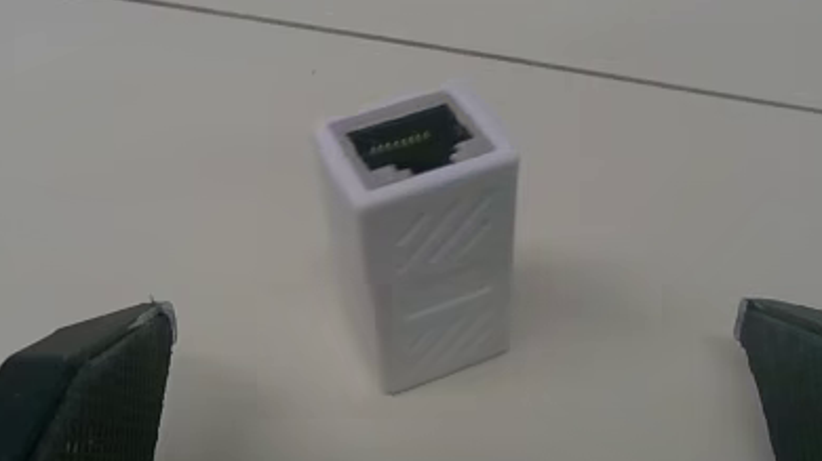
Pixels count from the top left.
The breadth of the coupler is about 2 cm.
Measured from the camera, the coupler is 10 cm away.
